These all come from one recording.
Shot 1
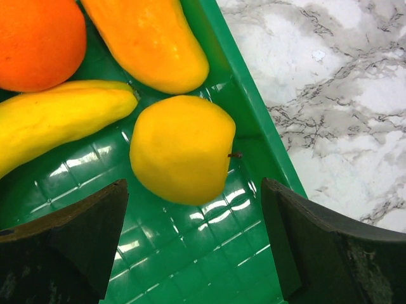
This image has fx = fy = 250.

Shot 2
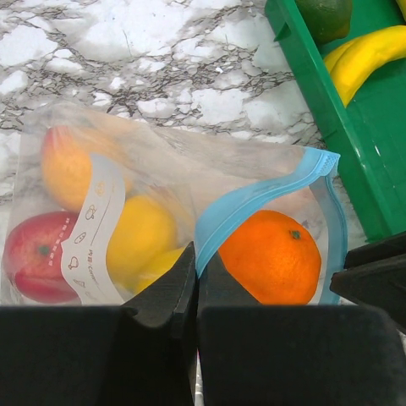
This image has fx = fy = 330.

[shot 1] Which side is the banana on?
left
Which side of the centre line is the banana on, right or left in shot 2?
right
